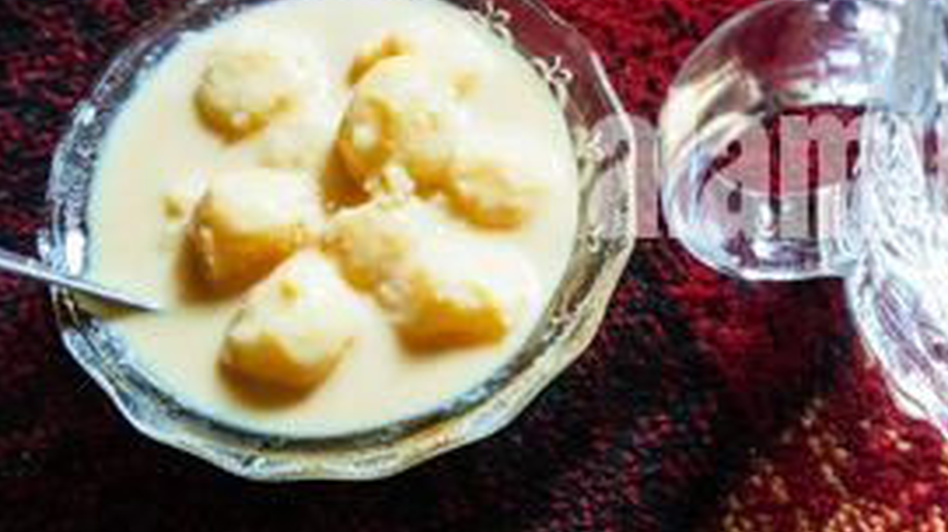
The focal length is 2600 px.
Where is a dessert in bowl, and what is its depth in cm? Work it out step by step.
Position in the image: (344, 215)
Opposite edges: (64, 320), (617, 110)
Span in the image = √((617 - 64)² + (320 - 110)²) = 592 px
Actual span ≈ 11.3 cm
Distance = focal length × actual span / span in the image = 2600 × 11.3 / 592 = 49.6 cm
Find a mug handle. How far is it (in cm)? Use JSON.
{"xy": [746, 113], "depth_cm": 48.1}
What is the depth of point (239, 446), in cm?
47.9
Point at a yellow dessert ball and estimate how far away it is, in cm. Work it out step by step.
Position in the image: (292, 327)
Opposite edges: (243, 376), (341, 278)
Span in the image = √((341 - 243)² + (376 - 278)²) = 139 px
Actual span ≈ 2.5 cm
Distance = focal length × actual span / span in the image = 2600 × 2.5 / 139 = 46.8 cm
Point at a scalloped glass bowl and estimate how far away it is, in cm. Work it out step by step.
Position in the image: (453, 414)
Opposite edges: (75, 351), (620, 106)
Span in the image = √((620 - 75)² + (351 - 106)²) = 598 px
Actual span ≈ 11.5 cm
Distance = focal length × actual span / span in the image = 2600 × 11.5 / 598 = 50.0 cm
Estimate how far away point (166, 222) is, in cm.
49.8
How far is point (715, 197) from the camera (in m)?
0.493
